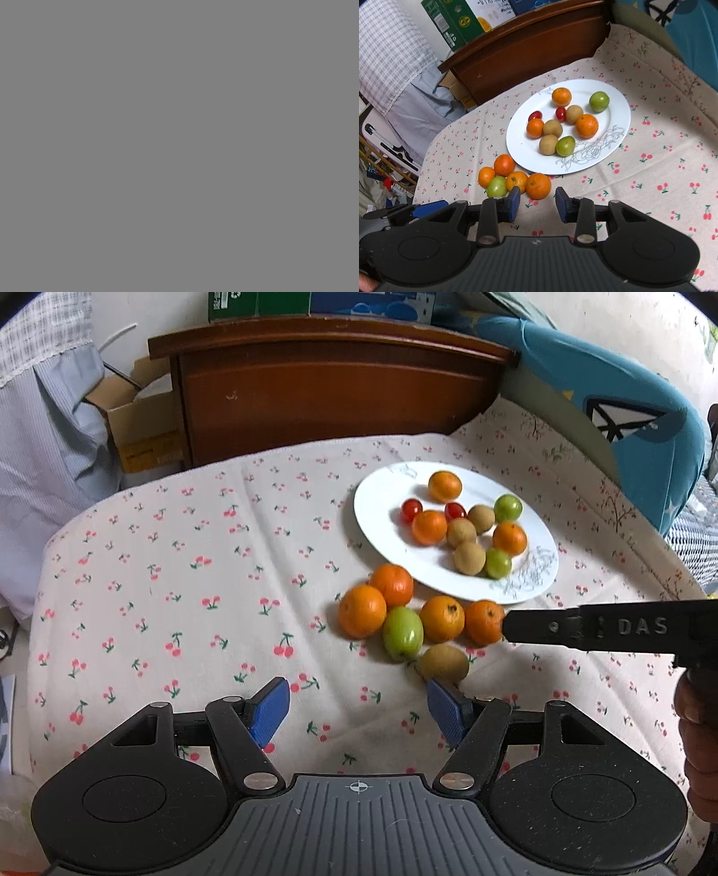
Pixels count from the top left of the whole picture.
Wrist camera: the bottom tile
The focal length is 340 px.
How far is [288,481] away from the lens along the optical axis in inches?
12.80

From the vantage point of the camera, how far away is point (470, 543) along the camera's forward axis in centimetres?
25.5

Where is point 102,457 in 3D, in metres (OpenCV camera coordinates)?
(-0.440, -0.245, 0.405)

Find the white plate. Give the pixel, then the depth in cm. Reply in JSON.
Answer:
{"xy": [383, 543], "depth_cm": 26.1}

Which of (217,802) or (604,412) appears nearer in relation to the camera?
(217,802)

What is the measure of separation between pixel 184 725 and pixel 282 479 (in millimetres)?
292

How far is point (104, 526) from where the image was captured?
259mm

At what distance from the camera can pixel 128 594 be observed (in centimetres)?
21.7

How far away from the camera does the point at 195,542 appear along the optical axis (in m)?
0.260

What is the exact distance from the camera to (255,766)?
0.065 meters

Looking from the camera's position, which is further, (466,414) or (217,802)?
(466,414)

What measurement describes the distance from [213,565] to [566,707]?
248 millimetres

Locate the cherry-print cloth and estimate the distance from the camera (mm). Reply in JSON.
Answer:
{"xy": [180, 570], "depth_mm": 239}

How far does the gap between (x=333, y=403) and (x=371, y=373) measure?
0.213 feet

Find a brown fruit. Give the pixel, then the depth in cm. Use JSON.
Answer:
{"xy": [444, 663], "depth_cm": 19.3}

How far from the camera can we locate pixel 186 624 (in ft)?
0.690

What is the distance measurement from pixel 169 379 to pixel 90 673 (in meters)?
0.600

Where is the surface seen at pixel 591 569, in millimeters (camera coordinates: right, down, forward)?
(253, -36, 302)

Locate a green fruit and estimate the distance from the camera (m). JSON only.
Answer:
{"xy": [403, 634], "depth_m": 0.202}

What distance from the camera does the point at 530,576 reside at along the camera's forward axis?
265 millimetres
